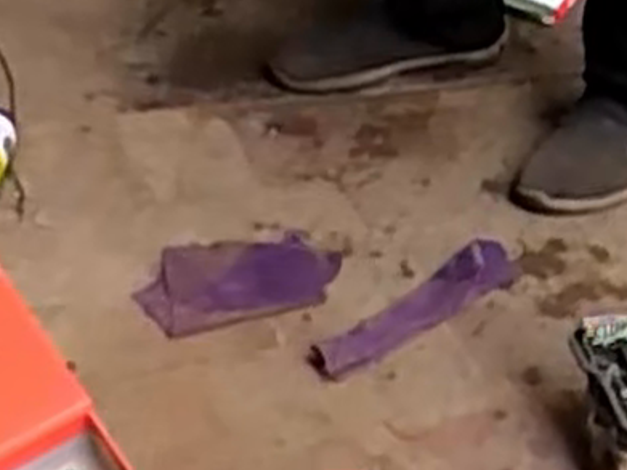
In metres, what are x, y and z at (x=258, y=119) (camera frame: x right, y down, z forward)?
(-0.058, -0.124, 1.377)

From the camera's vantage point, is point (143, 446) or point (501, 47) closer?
point (143, 446)

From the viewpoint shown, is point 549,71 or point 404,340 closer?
point 404,340

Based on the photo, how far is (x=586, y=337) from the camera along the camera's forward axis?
3.287 ft

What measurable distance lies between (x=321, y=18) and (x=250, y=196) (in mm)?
313

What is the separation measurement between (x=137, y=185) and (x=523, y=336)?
1.384 ft

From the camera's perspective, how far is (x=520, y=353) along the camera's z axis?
111.7 centimetres

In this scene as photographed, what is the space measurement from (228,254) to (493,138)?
0.34 meters

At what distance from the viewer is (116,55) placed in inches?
57.10

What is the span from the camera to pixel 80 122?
4.555 feet

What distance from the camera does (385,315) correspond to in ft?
3.71

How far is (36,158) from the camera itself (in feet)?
4.32

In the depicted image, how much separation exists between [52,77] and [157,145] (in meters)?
0.21

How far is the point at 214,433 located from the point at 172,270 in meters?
0.20

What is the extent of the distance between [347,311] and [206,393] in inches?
6.15

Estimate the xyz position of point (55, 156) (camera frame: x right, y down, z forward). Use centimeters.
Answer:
(-26.3, -8.0, 131.7)

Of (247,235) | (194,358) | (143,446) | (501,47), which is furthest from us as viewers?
(501,47)

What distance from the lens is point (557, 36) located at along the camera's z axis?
1492 millimetres

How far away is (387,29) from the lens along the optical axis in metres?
1.41

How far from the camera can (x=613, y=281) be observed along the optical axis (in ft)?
3.89

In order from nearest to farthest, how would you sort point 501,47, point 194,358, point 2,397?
point 2,397 → point 194,358 → point 501,47

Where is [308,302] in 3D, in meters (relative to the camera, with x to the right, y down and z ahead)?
(-0.004, 0.061, 1.164)

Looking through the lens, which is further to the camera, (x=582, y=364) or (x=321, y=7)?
(x=321, y=7)
